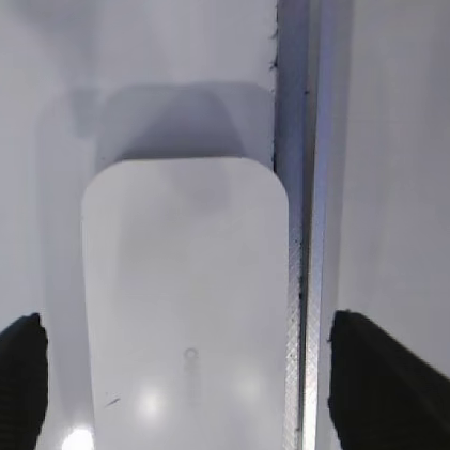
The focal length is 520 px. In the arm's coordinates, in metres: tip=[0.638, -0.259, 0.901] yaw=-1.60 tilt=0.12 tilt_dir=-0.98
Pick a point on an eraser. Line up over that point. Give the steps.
Eraser: at (185, 246)
Spot straight below the gripper: (171, 266)
Offset right in the picture ≈ 0.005 m
Offset up in the picture ≈ 0.006 m
Picture right, in the arm's axes = (cos(yaw), sin(yaw)) = (cos(-1.60), sin(-1.60)) = (-0.029, -1.000)
Picture up, in the arm's axes = (-sin(yaw), cos(yaw)) = (1.000, -0.029)
Move = offset right × picture right + offset up × picture up = 0.005 × (-0.029, -1.000) + 0.006 × (1.000, -0.029) = (0.006, -0.005) m
Target = tip + move = (0.638, -0.259) + (0.006, -0.005) = (0.644, -0.264) m
Length of the move = √(0.006² + (-0.005)²) = 0.008 m
Lined up before the move (within 0.02 m)? 0.008 < 0.02, so yes
